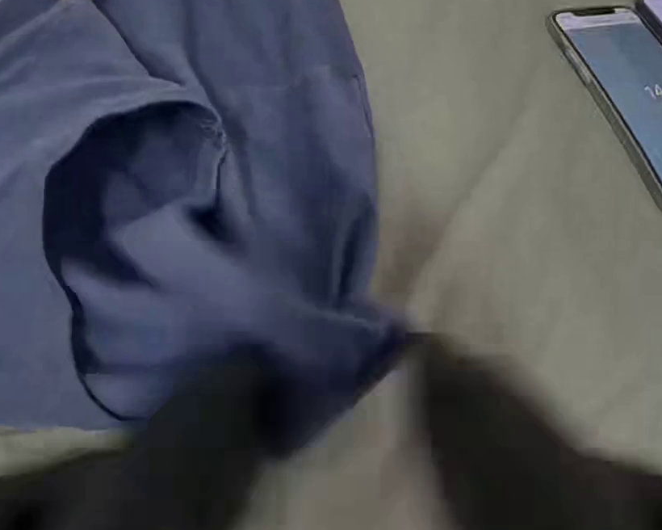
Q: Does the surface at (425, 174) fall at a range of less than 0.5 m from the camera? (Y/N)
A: Y
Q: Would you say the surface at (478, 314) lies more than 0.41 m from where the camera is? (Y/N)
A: N
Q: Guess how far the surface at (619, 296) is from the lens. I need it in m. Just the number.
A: 0.166
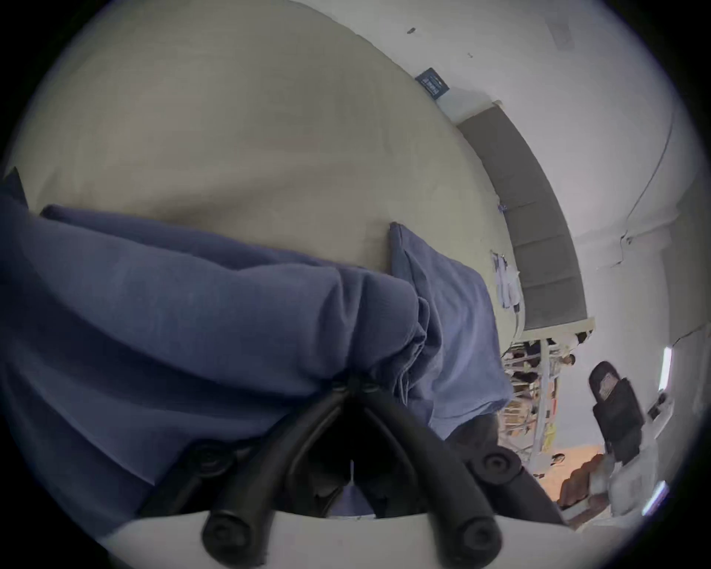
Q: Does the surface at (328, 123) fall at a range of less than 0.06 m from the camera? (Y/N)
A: N
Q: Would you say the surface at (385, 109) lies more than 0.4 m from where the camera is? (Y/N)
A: N
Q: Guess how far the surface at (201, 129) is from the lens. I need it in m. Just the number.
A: 0.066
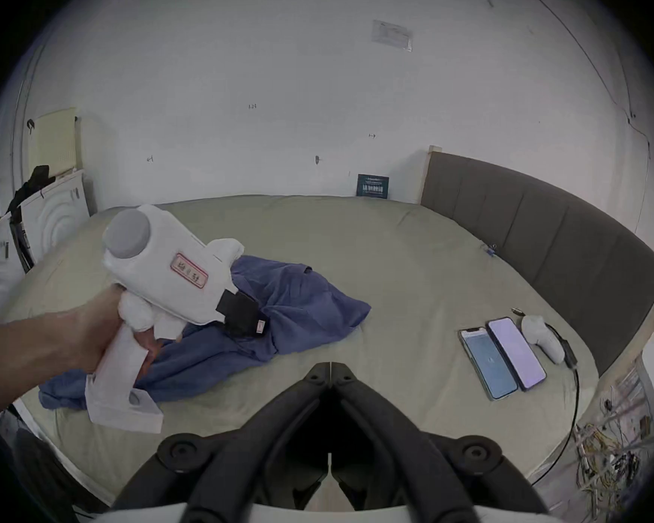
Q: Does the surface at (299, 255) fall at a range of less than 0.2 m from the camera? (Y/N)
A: N
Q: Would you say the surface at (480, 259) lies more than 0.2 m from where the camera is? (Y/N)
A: Y
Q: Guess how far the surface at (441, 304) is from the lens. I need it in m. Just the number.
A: 0.372
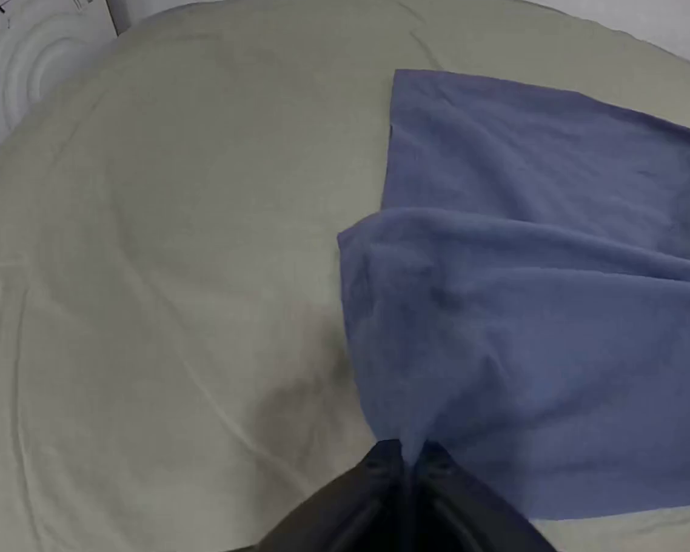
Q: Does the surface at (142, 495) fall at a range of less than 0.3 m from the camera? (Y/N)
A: Y
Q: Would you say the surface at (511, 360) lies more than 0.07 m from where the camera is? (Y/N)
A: Y
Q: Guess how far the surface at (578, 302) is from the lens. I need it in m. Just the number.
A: 0.144
